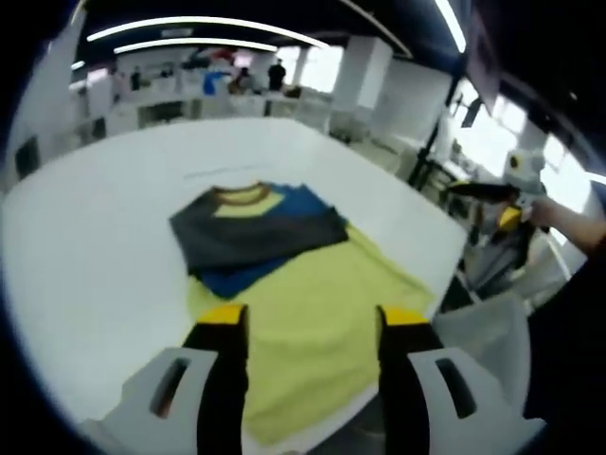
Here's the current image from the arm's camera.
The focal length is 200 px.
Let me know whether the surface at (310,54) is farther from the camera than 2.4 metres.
yep
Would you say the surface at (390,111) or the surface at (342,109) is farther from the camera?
Of the surface at (390,111) and the surface at (342,109), the one sitting further away is the surface at (390,111).
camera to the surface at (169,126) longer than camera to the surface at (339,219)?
yep
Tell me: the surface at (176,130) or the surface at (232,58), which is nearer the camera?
Checking the surface at (176,130) against the surface at (232,58), the one with less depth is the surface at (176,130).
